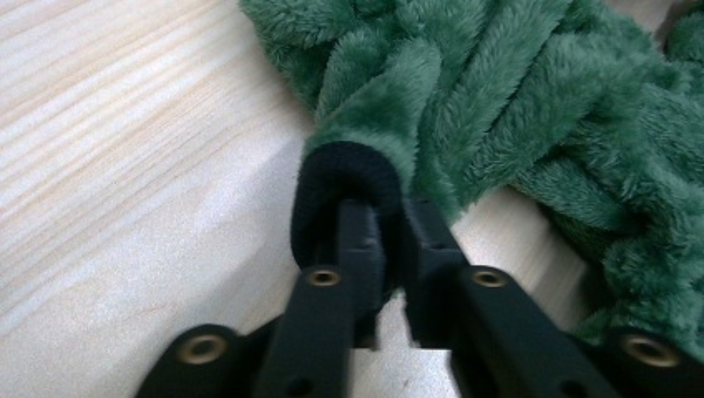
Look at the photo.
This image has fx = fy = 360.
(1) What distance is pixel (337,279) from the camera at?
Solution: 6.7 cm.
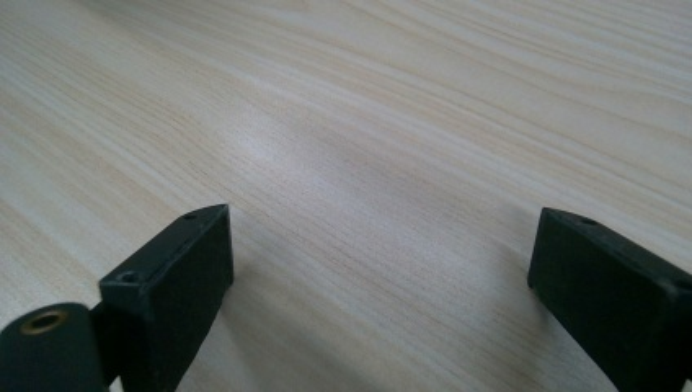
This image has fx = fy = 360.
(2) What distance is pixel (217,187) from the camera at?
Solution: 11.6 cm.
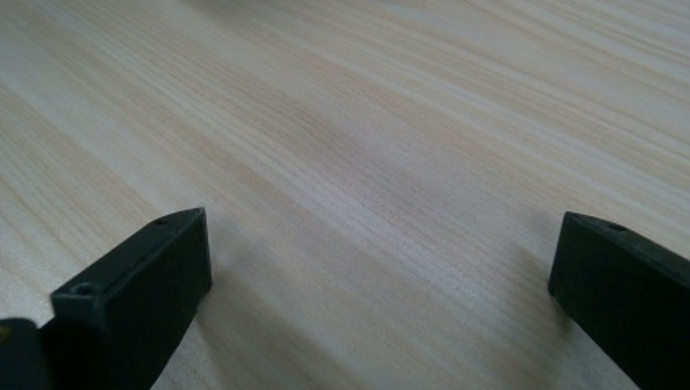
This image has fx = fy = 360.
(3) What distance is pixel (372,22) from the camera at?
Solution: 14.7 cm.
